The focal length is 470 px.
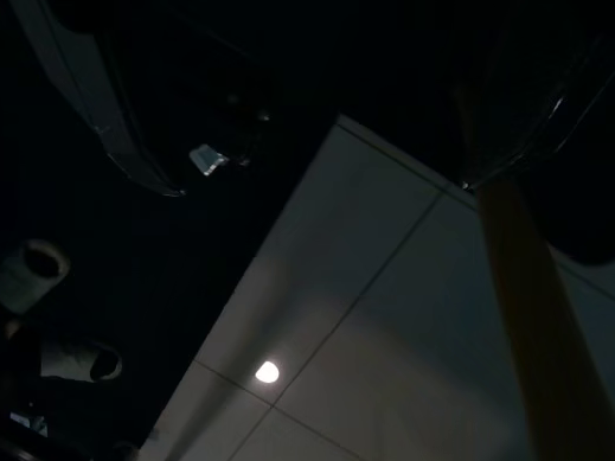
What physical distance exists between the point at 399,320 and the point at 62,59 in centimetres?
85.1

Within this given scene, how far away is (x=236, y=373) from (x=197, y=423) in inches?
7.74

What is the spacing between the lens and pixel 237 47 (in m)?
0.73

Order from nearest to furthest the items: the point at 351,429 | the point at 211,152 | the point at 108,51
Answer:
the point at 108,51 < the point at 211,152 < the point at 351,429

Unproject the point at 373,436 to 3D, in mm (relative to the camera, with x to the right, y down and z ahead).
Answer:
(138, 427, 993)

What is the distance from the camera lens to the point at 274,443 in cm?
106.1

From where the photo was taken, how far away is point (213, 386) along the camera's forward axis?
102.6cm

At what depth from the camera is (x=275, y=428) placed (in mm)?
1040

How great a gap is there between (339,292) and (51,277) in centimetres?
58.0

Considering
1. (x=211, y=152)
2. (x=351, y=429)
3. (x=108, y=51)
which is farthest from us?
(x=351, y=429)

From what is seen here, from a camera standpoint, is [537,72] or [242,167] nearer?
[537,72]

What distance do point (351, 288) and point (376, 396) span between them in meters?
0.24

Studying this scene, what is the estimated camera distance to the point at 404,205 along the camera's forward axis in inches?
31.36

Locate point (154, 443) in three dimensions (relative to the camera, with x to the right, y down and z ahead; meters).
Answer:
(-0.371, 0.519, 1.142)

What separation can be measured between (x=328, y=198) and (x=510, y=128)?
72.2 cm

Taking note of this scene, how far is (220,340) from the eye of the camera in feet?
3.18

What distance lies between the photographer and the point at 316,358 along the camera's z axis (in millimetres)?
941

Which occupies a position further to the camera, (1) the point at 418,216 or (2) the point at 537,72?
(1) the point at 418,216

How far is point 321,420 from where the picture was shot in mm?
1004

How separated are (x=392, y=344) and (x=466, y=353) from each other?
129 millimetres

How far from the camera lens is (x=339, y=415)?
0.99 meters

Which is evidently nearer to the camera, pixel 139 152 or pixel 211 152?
pixel 139 152

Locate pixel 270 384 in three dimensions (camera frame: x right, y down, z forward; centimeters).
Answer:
(-7.6, 32.1, 99.3)
